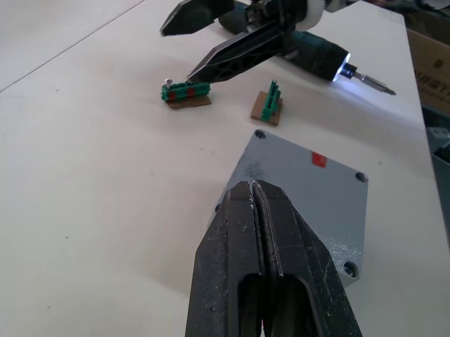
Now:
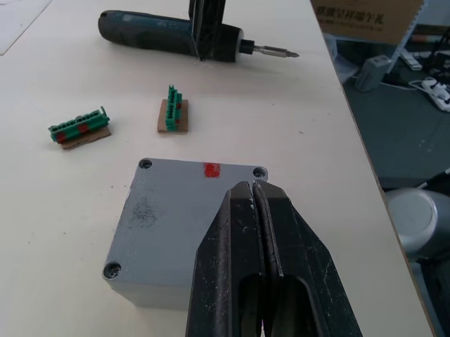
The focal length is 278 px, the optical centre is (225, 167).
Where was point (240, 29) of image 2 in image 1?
[348, 53]
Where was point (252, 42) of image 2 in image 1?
[355, 68]
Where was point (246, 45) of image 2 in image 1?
[348, 69]
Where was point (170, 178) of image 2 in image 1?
[280, 154]
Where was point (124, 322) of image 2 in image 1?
[190, 268]
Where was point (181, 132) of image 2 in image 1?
[271, 124]
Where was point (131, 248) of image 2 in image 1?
hidden
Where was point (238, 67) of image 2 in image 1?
[332, 87]
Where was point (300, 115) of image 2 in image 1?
[382, 148]
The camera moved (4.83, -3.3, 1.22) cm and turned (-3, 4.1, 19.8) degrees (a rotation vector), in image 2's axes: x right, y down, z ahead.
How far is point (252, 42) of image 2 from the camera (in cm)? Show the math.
Match in image 1: (355, 68)
Lens distortion: small
Corrected for the turn = (355, 68) rotated by (3, -4.1, -19.8) degrees = (292, 19)
Parallax in x = 292 - 252 = 40 px
Pixels from centre = 292 - 225 = 67 px
Depth = (focal length * move right - pixels from centre * move ahead) / parallax = (278 * 4.83 - 67 * 1.22) / 40 = (1342.74 - 81.74) / 40 = 1261 / 40 = 31.5 cm
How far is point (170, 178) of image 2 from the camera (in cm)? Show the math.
Match in image 1: (280, 154)
Lens distortion: small
Corrected for the turn = (280, 154) rotated by (3, -4.1, -19.8) degrees = (250, 125)
Parallax in x = 250 - 170 = 80 px
Pixels from centre = 250 - 225 = 25 px
Depth = (focal length * move right - pixels from centre * move ahead) / parallax = (278 * 4.83 - 25 * 1.22) / 80 = (1342.74 - 30.5) / 80 = 1312.24 / 80 = 16.4 cm
